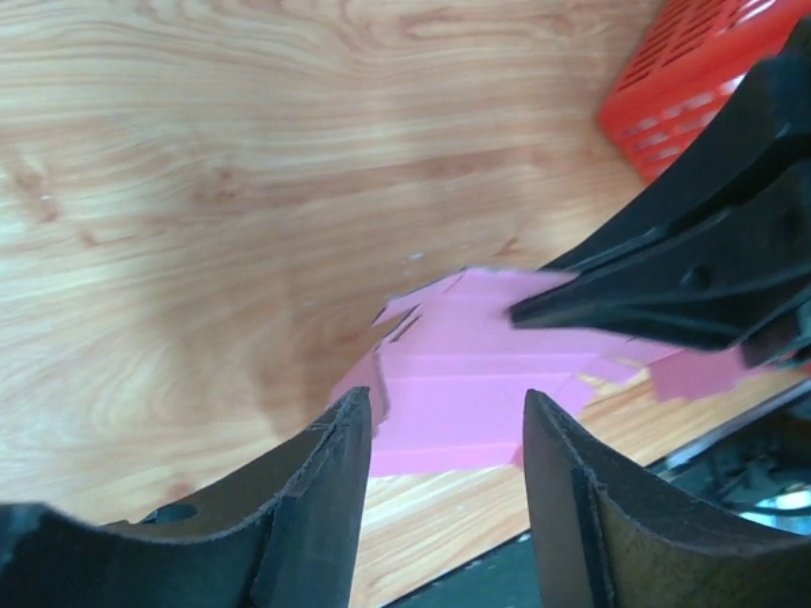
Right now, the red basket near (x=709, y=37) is 336 millimetres from the gripper tips.
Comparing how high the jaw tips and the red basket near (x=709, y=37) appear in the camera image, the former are lower.
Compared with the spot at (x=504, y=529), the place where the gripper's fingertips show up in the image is higher.
